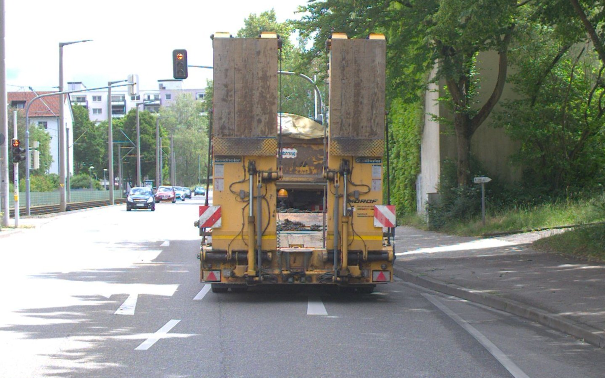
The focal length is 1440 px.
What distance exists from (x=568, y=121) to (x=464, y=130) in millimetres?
3027

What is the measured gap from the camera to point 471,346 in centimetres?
1418

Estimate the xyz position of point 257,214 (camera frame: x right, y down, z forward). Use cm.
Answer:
(-57, 32, 1824)

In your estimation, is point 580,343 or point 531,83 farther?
point 531,83

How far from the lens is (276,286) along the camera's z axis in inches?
724

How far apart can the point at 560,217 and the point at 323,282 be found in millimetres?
18444

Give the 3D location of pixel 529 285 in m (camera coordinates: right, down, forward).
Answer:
(3.25, 1.37, 20.55)

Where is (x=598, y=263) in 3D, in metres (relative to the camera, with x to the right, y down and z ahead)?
(5.12, 1.27, 24.86)

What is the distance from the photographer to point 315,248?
18.6m

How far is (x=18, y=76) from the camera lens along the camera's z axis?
167 ft

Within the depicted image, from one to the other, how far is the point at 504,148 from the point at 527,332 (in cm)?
2645

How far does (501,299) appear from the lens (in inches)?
734

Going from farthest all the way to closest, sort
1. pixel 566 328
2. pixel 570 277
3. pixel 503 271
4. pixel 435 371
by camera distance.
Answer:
pixel 503 271 > pixel 570 277 > pixel 566 328 > pixel 435 371

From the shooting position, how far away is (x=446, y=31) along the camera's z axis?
36472 mm

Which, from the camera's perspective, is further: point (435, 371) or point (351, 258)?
point (351, 258)

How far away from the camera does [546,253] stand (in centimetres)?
2845

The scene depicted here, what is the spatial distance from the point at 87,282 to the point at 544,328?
9.26m

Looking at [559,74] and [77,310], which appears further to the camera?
[559,74]

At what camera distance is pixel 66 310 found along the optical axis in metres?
17.8

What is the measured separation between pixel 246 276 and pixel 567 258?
9.92 meters

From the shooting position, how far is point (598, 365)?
41.9 feet

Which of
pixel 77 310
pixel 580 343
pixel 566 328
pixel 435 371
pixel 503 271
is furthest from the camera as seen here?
pixel 503 271

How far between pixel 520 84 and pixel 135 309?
25347mm
